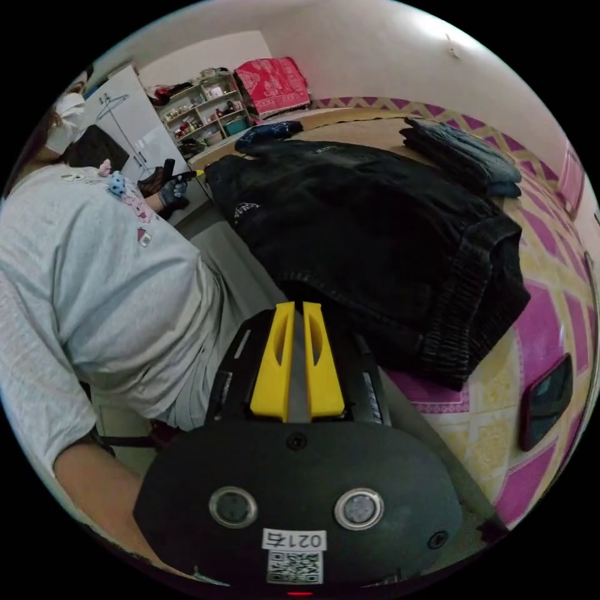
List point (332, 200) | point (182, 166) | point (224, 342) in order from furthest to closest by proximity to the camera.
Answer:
point (182, 166), point (224, 342), point (332, 200)

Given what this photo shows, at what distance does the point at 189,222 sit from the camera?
232.3cm

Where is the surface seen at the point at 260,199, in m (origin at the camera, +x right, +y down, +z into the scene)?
(-0.102, -0.263, 0.391)

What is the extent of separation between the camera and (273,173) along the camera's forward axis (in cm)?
43.9

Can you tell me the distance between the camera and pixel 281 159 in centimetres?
48.5

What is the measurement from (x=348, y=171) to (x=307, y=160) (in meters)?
0.183

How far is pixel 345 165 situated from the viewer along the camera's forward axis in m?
0.358

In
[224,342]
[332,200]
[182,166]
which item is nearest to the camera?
[332,200]

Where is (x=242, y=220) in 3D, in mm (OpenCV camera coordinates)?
(-144, -204, 386)

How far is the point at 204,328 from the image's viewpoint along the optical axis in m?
0.424

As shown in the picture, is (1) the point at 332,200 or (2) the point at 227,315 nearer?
(1) the point at 332,200

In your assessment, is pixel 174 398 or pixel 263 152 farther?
pixel 263 152

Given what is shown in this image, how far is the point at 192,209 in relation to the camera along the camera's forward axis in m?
2.264

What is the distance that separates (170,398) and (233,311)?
11.72 inches

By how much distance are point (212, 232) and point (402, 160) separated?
2.465ft

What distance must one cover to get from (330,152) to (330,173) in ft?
0.651

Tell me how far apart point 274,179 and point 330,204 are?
0.237 meters

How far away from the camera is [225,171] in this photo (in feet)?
1.963

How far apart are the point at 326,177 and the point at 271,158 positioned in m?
0.343

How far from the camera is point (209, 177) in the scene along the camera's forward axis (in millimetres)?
636

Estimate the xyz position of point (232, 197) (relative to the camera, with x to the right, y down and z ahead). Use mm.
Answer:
(-213, -329, 462)

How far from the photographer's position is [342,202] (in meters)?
0.288
